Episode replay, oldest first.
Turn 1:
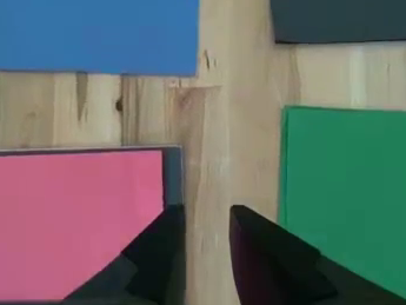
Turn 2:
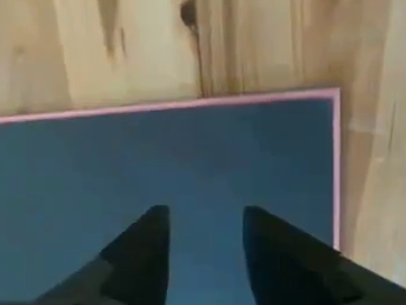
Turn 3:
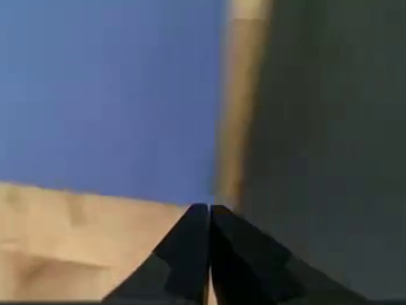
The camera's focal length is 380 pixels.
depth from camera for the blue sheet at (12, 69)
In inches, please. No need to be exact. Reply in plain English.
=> The blue sheet at (12, 69) appears at a camera distance of 5in.
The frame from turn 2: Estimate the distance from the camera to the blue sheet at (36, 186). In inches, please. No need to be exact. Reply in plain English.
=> Looking through the camera, the blue sheet at (36, 186) is about 6in away.
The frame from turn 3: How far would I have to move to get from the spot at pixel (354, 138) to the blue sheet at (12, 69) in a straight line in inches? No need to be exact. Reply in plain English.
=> The spot at pixel (354, 138) and the blue sheet at (12, 69) sit about 4in from each other.
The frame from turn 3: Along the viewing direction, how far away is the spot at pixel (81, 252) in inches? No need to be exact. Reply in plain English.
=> The camera's distance to the spot at pixel (81, 252) comes out to 5in.
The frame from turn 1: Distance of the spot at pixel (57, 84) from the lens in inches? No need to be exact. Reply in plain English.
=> Measured from the camera, the spot at pixel (57, 84) is 11in away.
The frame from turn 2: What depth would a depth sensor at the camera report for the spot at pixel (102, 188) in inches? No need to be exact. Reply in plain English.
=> The spot at pixel (102, 188) sits 6in from the camera.
